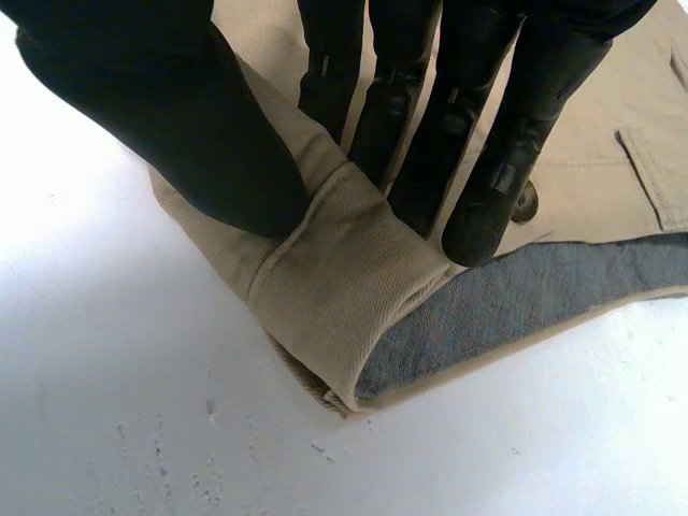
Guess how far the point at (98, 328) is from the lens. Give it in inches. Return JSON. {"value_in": 4.3}
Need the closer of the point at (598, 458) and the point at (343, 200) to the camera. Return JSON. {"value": "point at (343, 200)"}
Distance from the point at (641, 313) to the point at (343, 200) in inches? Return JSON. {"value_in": 6.2}
